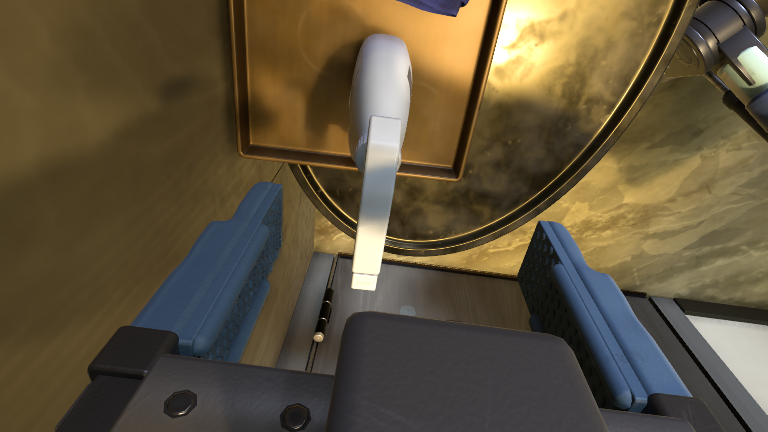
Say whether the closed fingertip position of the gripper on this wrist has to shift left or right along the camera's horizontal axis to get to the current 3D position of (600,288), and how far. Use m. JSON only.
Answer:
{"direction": "right", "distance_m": 0.054}

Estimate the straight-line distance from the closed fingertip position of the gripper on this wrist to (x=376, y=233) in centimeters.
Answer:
9.9

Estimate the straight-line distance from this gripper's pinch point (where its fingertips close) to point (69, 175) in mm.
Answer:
194

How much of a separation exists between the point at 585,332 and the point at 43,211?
250 mm

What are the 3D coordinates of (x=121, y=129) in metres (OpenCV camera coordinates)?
(-0.168, -0.055, 0.262)

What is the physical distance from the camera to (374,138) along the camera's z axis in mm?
233

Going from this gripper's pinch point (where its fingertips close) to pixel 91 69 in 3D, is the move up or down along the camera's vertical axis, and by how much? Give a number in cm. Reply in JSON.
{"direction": "up", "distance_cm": 8.8}

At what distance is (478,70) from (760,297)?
1441 millimetres

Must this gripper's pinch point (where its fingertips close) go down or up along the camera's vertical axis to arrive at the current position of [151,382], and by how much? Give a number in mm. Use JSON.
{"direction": "down", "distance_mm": 20}

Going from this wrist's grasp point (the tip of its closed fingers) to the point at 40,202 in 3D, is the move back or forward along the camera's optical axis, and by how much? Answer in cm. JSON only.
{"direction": "forward", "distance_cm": 4.9}

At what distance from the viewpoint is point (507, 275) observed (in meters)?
1.280

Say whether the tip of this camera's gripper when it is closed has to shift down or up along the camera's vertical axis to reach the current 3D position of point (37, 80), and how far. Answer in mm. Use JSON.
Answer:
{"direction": "up", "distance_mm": 71}

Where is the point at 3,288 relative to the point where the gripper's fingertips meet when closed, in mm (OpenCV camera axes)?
(-187, 27, 34)

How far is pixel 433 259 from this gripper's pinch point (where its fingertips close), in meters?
1.127

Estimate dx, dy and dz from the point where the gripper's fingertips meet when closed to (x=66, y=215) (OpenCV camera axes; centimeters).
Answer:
(-18.3, -0.7, 6.7)

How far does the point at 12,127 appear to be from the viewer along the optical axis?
0.608 feet

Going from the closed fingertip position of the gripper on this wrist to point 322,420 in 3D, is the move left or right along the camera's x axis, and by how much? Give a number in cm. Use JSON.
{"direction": "left", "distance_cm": 1.8}

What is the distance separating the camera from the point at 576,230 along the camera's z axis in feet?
3.910

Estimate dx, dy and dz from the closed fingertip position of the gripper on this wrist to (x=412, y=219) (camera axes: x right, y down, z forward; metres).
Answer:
(0.029, -0.002, 0.375)

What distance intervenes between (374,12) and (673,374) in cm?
39.4
